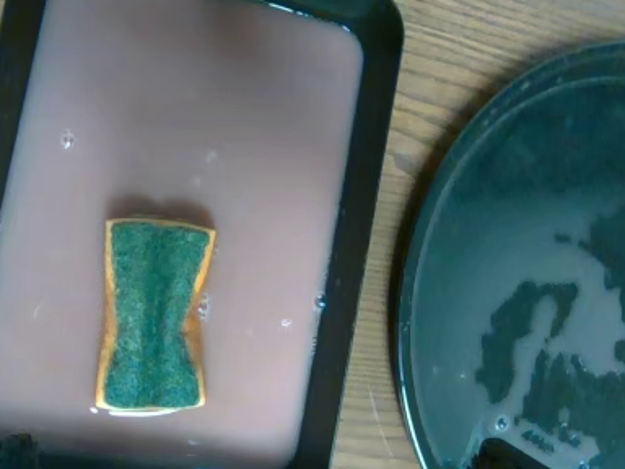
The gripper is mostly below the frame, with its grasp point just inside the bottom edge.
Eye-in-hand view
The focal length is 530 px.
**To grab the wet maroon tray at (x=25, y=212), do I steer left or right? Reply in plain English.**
For the wet maroon tray, it's left.

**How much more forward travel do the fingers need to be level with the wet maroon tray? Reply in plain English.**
Something like 17.8 centimeters.

